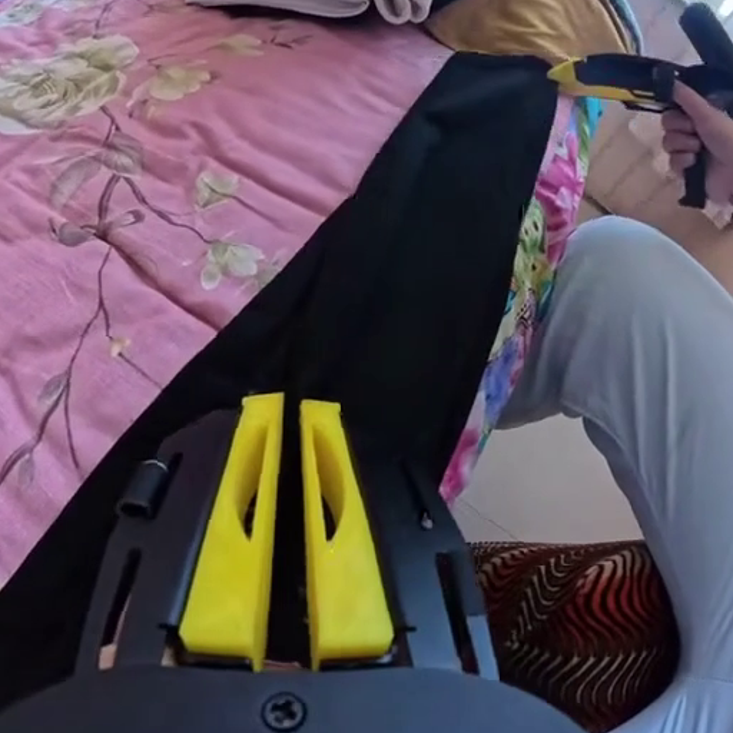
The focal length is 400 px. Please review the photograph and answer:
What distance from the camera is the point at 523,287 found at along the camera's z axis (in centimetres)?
42.9

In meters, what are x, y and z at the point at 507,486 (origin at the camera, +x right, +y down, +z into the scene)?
(0.418, 0.337, 1.118)

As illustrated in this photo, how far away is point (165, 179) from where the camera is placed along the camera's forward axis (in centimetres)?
29.0

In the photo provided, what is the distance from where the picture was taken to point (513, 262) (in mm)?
366

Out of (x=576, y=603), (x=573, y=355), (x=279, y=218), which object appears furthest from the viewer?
(x=573, y=355)

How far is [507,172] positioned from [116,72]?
1.518 feet

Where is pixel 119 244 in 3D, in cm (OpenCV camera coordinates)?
(-17.8, -9.4, 25.3)

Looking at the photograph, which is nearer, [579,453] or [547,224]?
[547,224]

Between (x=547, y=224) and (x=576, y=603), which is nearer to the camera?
(x=576, y=603)

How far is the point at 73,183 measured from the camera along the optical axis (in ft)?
0.862

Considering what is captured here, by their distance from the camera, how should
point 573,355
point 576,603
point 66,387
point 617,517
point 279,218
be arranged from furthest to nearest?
point 617,517
point 573,355
point 576,603
point 279,218
point 66,387

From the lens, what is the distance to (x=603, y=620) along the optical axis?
0.337 metres

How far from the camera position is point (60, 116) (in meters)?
0.297

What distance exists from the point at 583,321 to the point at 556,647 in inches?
14.07

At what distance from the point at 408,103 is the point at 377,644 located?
517 mm

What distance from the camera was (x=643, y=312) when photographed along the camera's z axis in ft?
1.257

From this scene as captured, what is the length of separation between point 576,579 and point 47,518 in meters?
0.492

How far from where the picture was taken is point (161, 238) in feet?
0.871

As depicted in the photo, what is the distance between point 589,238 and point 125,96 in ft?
1.805

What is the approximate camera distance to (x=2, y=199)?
0.239 m

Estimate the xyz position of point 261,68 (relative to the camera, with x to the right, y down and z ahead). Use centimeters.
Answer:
(-10.5, -34.5, 38.3)

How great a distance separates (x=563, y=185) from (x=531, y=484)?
907 mm
